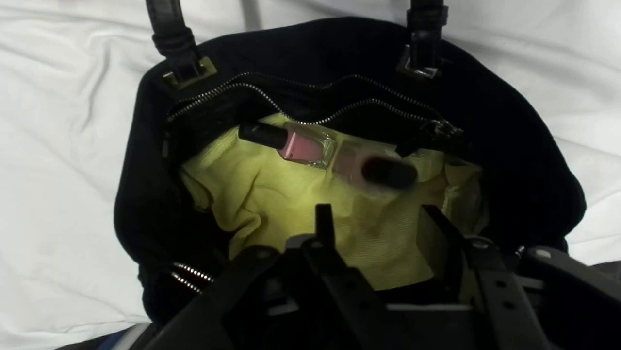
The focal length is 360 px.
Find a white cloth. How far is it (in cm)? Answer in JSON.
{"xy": [78, 54], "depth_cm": 33.3}
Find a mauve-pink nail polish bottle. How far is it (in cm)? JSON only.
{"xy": [304, 145], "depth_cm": 29.7}
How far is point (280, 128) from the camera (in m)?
0.291
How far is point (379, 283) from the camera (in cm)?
28.3
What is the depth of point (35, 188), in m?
0.400
